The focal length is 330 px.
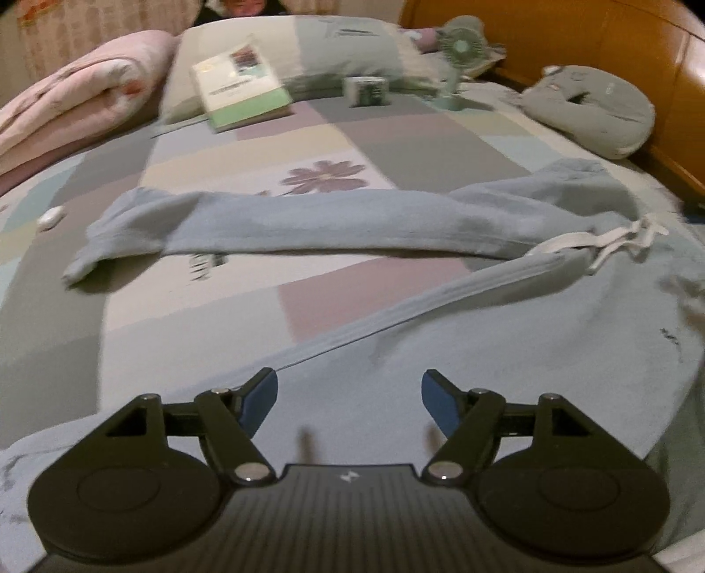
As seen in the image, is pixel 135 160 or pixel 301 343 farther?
pixel 135 160

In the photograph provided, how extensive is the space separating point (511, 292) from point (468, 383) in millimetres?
96

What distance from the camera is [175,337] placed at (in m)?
0.24

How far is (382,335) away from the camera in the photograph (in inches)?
9.26

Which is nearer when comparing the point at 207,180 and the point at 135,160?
the point at 207,180

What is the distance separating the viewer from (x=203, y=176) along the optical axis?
41.5cm

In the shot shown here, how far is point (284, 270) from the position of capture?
0.29 m

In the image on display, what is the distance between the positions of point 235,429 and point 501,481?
0.06m

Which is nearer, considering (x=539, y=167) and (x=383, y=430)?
(x=383, y=430)

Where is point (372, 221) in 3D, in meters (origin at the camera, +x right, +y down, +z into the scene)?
(0.022, -0.072, 0.304)

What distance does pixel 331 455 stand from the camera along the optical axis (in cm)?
18.1

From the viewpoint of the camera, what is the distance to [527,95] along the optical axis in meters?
0.63

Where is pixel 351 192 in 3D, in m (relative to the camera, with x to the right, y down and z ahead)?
(0.003, -0.106, 0.323)

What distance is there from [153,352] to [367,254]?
20.6 cm

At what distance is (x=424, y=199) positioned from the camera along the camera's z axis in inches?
11.96

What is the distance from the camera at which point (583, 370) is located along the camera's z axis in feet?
0.69

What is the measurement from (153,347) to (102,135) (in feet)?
2.54

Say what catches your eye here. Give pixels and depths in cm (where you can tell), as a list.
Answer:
- white drawstring (617, 240): 30.7 cm
- green fan (461, 48): 52.5 cm
- book (240, 88): 54.8 cm
- grey neck cushion (591, 108): 51.2 cm
- folded pink quilt (71, 105)
- wooden headboard (573, 31)
